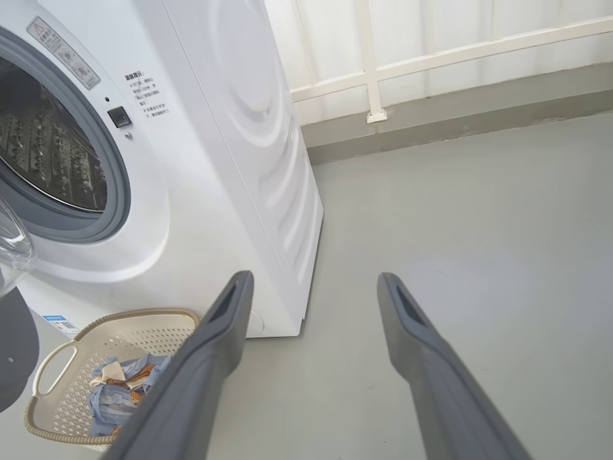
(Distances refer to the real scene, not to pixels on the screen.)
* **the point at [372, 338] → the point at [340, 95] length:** 0.935 m
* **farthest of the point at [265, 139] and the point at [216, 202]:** The point at [265, 139]
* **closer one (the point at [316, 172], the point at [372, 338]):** The point at [372, 338]
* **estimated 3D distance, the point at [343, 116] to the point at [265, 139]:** 0.793 m
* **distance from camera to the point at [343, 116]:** 1.245 m
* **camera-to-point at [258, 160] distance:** 0.504 m
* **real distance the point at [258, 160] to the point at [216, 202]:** 0.124 m
